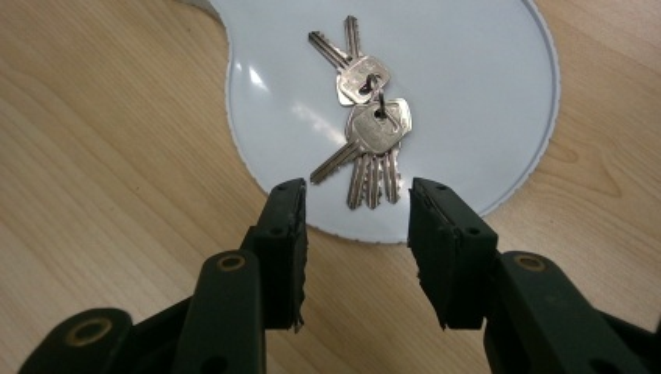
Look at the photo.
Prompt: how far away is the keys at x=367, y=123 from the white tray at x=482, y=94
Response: 0.060 meters

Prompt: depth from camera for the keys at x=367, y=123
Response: 0.167 meters

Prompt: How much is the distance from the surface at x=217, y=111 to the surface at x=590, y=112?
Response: 0.199 meters

